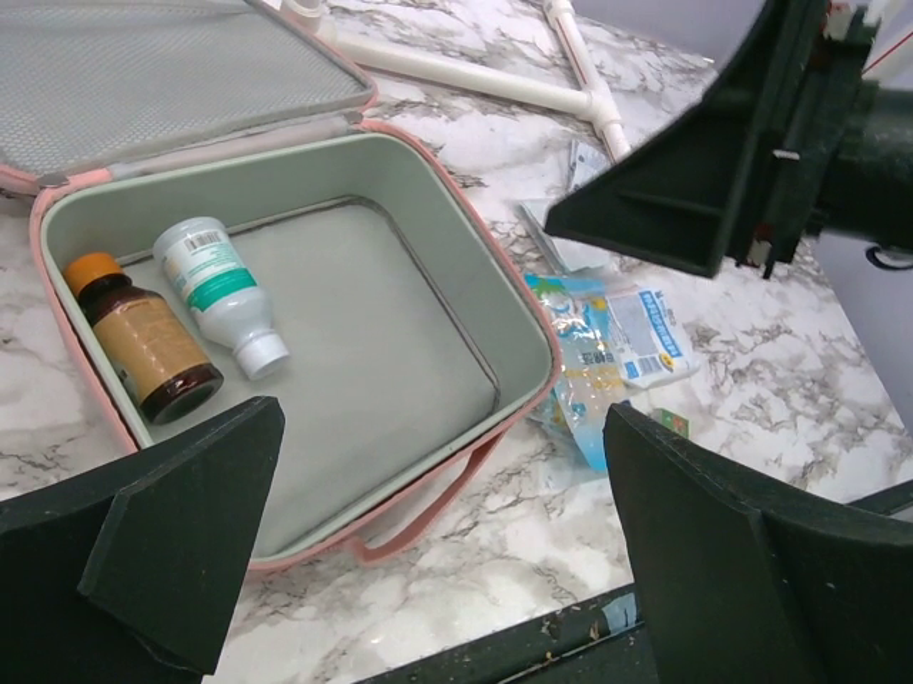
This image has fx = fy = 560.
Someone who gets it wrong says the brown bottle at pixel (169, 376) is on which side of the gripper in the camera view, right or left? Right.
Which direction in the picture, right or left, would the orange cap at pixel (96, 264) travel if it were pushed directly away from the gripper? Left.
If the robot kept only the left half of the image, would the white bottle at pixel (230, 307) still be visible? Yes.
Is the horizontal gap from the brown bottle at pixel (169, 376) to the right edge bigger than half the image width? Yes.
